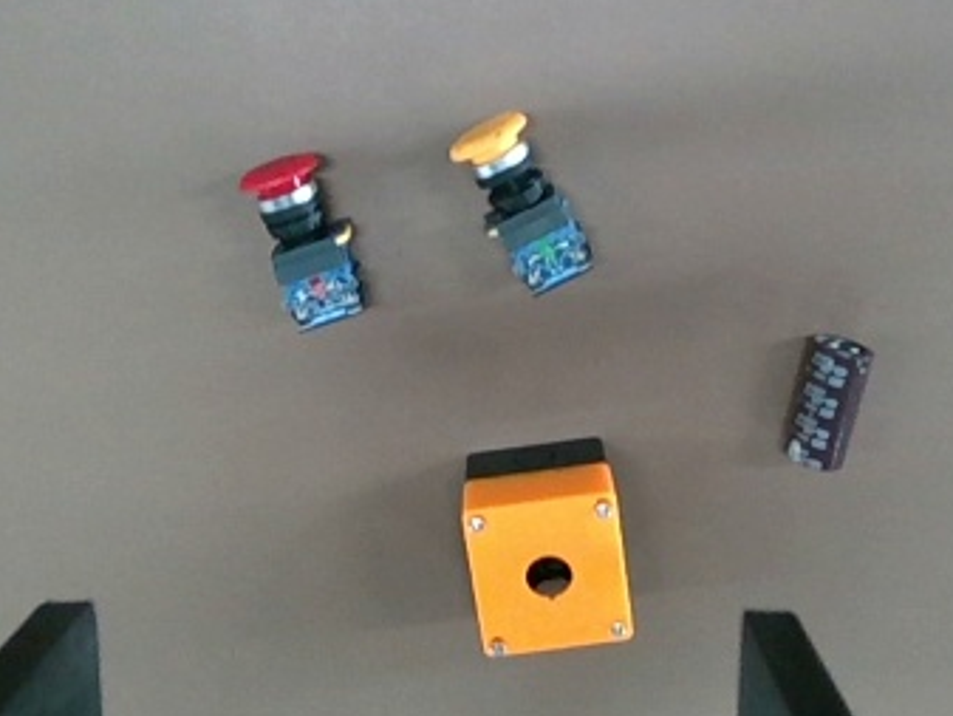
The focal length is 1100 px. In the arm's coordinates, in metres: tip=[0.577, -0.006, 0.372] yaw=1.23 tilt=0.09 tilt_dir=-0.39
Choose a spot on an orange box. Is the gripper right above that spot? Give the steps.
Orange box: pixel (541, 505)
Spot straight below the gripper: (474, 199)
Gap right in the picture ≈ 0.029 m
Gap up in the picture ≈ -0.133 m
Picture right, in the arm's axes = (cos(yaw), sin(yaw)) = (cos(1.23), sin(1.23)) = (0.334, 0.942)
Picture up, in the arm's axes = (-sin(yaw), cos(yaw)) = (-0.942, 0.334)
Move = gap right * picture right + gap up * picture up = 0.029 * (0.334, 0.942) + (-0.133) * (-0.942, 0.334) = (0.135, -0.017) m
New position = tip + move = (0.577, -0.006) + (0.135, -0.017) = (0.712, -0.023) m
Length of the move = sqrt(0.135^2 + (-0.017)^2) = 0.136 m
Lined up (within 0.02 m)? 0.136 >= 0.02, so no
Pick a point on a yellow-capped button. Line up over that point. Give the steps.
Yellow-capped button: pixel (490, 137)
Spot straight below the gripper: (474, 199)
Gap right in the picture ≈ 0.008 m
Gap up in the picture ≈ 0.035 m
Picture right, in the arm's axes = (cos(yaw), sin(yaw)) = (cos(1.23), sin(1.23)) = (0.334, 0.942)
Picture up, in the arm's axes = (-sin(yaw), cos(yaw)) = (-0.942, 0.334)
Move = gap right * picture right + gap up * picture up = 0.008 * (0.334, 0.942) + 0.035 * (-0.942, 0.334) = (-0.030, 0.019) m
New position = tip + move = (0.577, -0.006) + (-0.030, 0.019) = (0.547, 0.013) m
Length of the move = sqrt((-0.030)^2 + 0.019^2) = 0.036 m
Lined up to begin with (within 0.02 m)? 0.036 >= 0.02, so no
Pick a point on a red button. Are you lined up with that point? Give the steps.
Red button: pixel (272, 179)
Spot straight below the gripper: (474, 199)
Gap right in the picture ≈ -0.092 m
Gap up in the picture ≈ 0.016 m
Picture right, in the arm's axes = (cos(yaw), sin(yaw)) = (cos(1.23), sin(1.23)) = (0.334, 0.942)
Picture up, in the arm's axes = (-sin(yaw), cos(yaw)) = (-0.942, 0.334)
Move = gap right * picture right + gap up * picture up = -0.092 * (0.334, 0.942) + 0.016 * (-0.942, 0.334) = (-0.046, -0.081) m
New position = tip + move = (0.577, -0.006) + (-0.046, -0.081) = (0.531, -0.087) m
Length of the move = sqrt((-0.046)^2 + (-0.081)^2) = 0.093 m
Lined up (within 0.02 m)? 0.093 >= 0.02, so no
